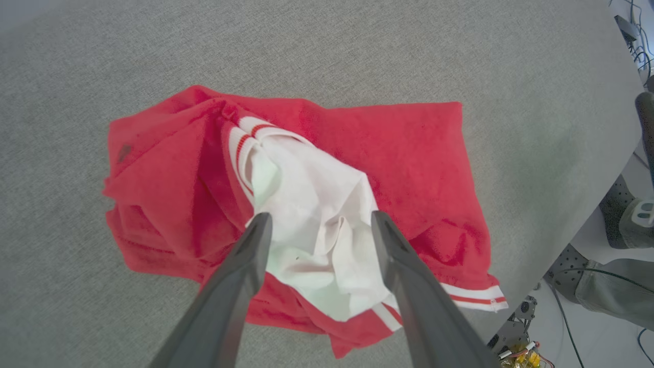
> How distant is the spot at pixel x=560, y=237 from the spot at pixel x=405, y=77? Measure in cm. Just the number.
26.9
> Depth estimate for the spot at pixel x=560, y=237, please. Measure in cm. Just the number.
28.2
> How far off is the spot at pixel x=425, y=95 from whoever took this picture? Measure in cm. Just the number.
22.5
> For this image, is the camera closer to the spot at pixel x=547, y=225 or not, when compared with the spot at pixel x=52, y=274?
No
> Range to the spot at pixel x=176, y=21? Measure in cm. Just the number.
18.9
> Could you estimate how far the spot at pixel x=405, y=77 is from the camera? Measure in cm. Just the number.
22.2
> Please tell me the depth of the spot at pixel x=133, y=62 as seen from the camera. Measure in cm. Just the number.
17.8
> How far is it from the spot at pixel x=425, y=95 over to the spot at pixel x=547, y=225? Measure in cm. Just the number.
21.3
